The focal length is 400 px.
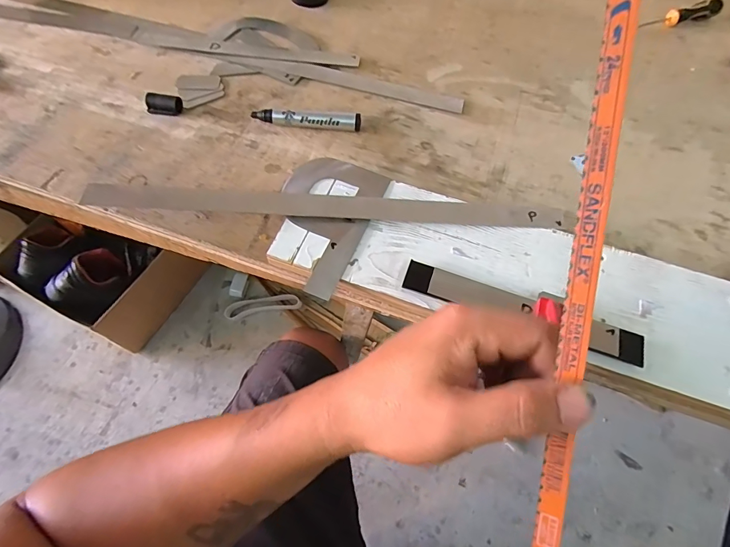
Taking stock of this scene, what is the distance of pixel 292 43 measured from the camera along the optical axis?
0.502 metres

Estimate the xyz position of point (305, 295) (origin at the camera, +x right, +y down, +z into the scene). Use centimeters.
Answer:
(-16.8, 6.2, 114.2)

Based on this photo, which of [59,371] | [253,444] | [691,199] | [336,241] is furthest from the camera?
[59,371]

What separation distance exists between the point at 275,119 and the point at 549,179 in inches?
11.81

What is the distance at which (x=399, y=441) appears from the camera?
0.196 m

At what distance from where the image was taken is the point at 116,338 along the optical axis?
97.8cm

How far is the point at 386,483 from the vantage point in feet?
3.102

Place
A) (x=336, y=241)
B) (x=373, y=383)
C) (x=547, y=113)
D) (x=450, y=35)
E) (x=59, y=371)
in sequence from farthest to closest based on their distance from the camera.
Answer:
1. (x=59, y=371)
2. (x=450, y=35)
3. (x=547, y=113)
4. (x=336, y=241)
5. (x=373, y=383)

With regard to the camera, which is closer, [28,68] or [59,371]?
[28,68]

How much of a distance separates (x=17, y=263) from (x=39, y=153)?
28.57 inches

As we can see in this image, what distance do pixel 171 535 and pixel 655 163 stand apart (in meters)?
0.559

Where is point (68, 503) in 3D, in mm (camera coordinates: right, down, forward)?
(-186, 145, 252)

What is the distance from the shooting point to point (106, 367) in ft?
3.475

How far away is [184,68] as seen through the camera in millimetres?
476

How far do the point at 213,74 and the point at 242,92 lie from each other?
0.148 feet

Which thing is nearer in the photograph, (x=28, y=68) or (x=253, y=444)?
(x=253, y=444)

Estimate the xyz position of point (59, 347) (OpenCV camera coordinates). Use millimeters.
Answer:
(-814, 197, 1071)

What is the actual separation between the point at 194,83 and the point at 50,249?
74.4 centimetres

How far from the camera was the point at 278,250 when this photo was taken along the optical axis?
0.352 m

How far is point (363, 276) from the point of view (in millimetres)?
346

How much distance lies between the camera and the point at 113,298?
3.061ft

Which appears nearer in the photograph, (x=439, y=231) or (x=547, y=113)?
(x=439, y=231)

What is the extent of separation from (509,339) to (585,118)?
0.393 meters
